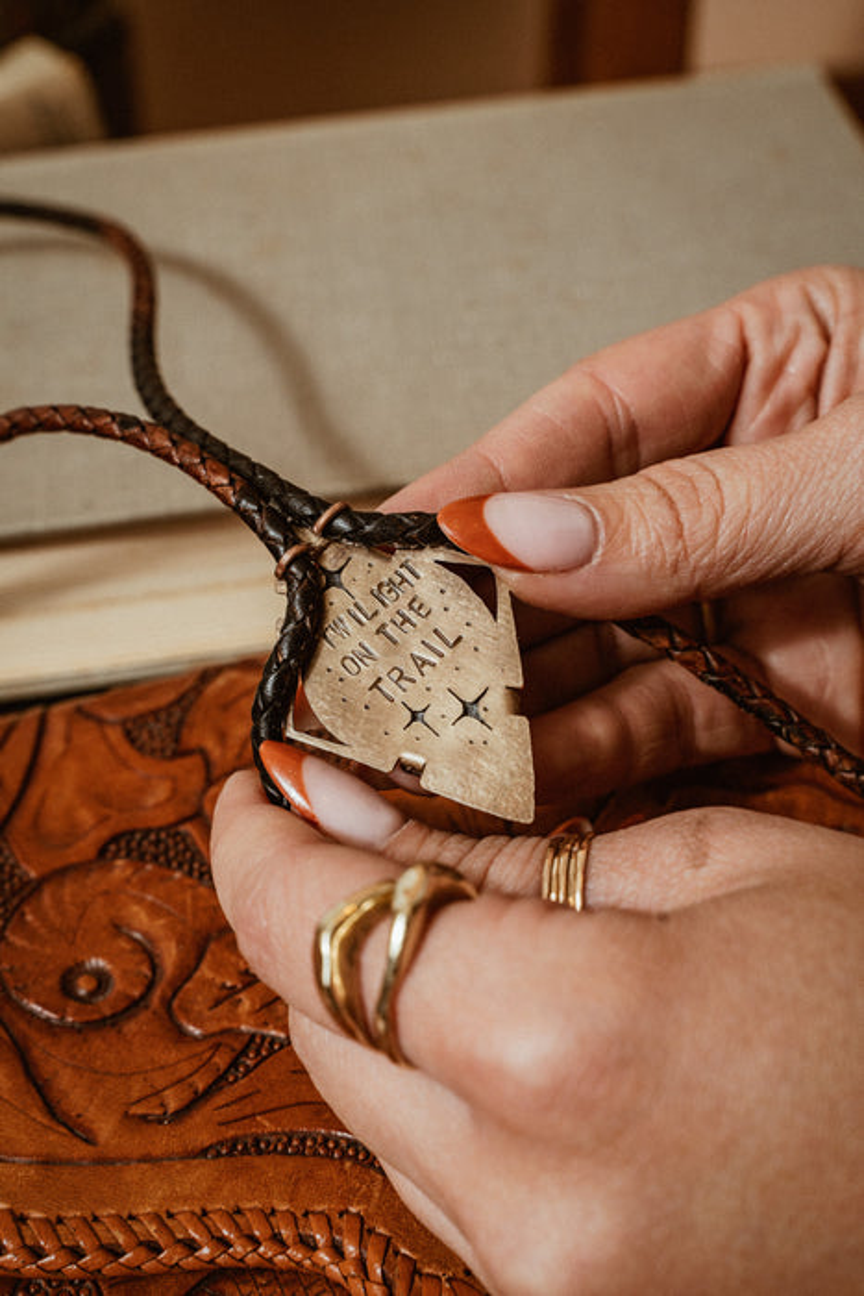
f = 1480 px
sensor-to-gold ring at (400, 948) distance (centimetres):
14.7
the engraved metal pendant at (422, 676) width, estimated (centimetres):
2.8
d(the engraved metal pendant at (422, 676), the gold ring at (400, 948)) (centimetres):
3.9
